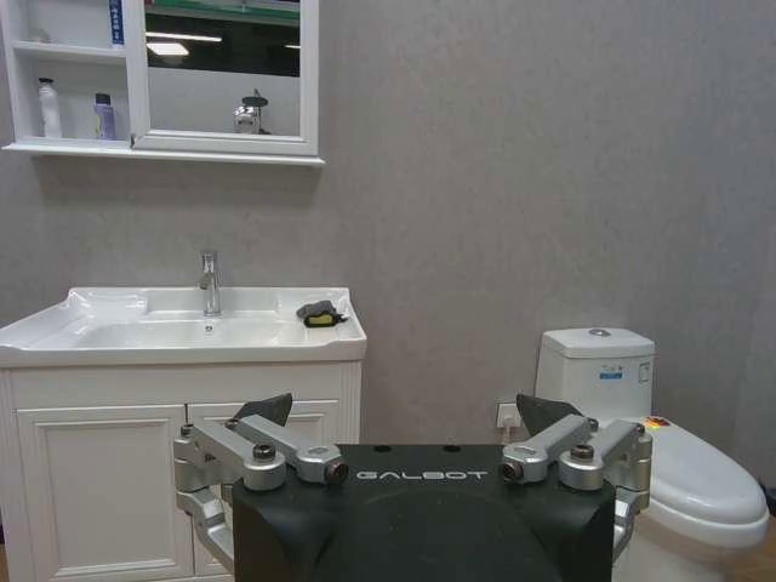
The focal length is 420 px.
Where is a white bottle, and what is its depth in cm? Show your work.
Location: (50, 102)
Endpoints: (45, 78), (54, 137)
Size in the image = √((54 − 45)² + (137 − 78)²) = 60 px
True size ≈ 14.5 cm
Distance = focal length × true size / size in the image = 420 × 14.5 / 60 = 101.5 cm
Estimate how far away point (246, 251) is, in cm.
125.2
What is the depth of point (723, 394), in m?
1.66
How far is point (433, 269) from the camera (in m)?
1.36
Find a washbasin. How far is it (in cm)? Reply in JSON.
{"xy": [106, 326], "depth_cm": 108.1}
